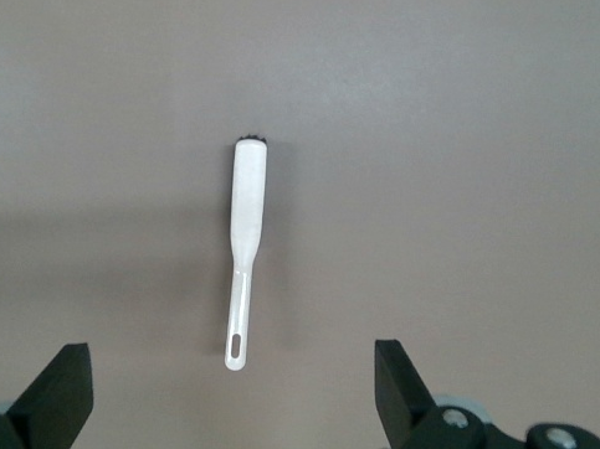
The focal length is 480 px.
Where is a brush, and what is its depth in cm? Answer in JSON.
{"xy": [246, 248], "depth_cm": 59.0}
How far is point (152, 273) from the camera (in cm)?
64.3
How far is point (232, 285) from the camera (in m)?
0.59
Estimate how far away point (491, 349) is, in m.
0.65
